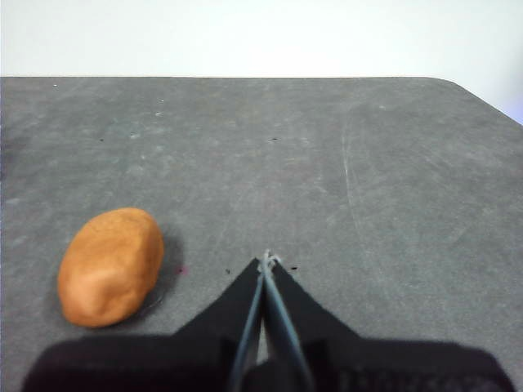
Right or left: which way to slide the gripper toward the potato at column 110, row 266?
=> Left
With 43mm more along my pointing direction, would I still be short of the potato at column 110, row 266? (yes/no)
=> Yes
